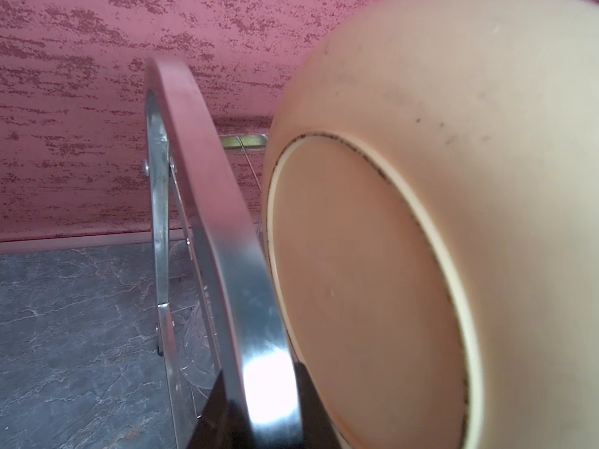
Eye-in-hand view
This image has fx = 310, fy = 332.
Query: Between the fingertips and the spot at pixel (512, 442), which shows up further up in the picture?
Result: the fingertips
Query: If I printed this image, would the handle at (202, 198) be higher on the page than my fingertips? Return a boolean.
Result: true
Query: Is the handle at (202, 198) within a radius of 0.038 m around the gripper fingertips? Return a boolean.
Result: false
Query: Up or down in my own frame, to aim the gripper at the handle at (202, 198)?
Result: up
